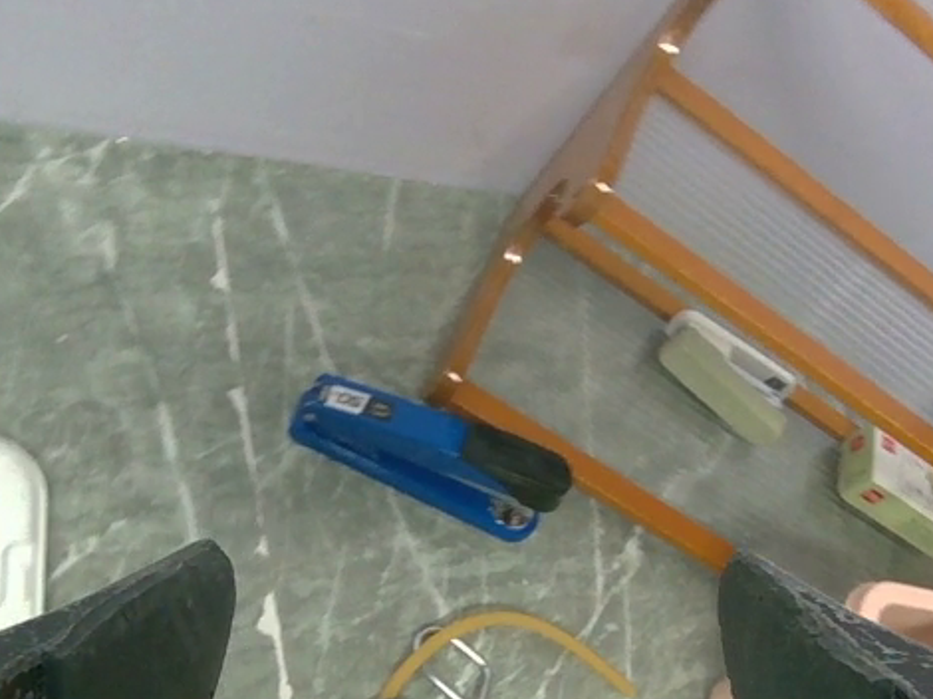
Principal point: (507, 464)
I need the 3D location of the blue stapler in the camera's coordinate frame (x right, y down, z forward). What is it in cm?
(-2.2, 0.2, 45.5)
